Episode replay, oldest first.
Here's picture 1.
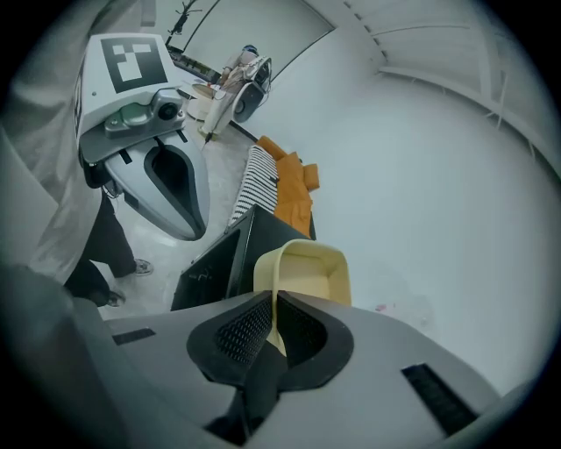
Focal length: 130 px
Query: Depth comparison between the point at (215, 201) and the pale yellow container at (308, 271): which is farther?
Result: point at (215, 201)
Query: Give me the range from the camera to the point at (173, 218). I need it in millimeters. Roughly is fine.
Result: 103
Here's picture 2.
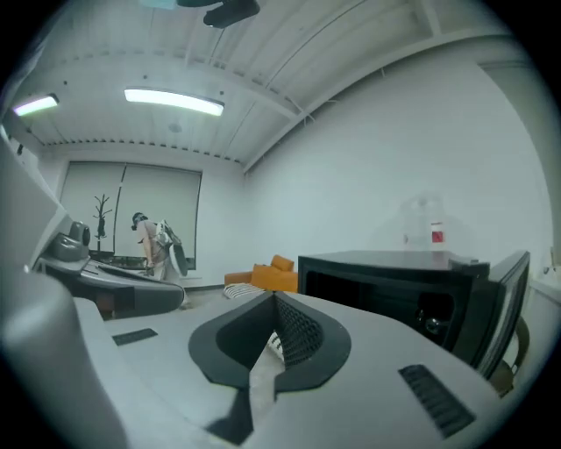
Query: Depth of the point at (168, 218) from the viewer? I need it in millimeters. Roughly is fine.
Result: 2217
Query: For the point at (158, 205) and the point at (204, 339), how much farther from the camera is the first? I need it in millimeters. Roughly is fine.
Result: 2063
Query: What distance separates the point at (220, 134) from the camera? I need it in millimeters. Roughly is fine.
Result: 2105
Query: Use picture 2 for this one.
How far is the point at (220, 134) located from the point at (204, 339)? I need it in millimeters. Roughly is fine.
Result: 2910
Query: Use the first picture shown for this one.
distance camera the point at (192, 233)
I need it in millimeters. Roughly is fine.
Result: 117
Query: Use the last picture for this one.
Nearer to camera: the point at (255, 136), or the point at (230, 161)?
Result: point at (255, 136)
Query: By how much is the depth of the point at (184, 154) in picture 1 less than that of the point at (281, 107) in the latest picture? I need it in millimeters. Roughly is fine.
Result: 1297
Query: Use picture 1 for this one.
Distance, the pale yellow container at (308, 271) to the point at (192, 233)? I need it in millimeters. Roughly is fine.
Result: 146
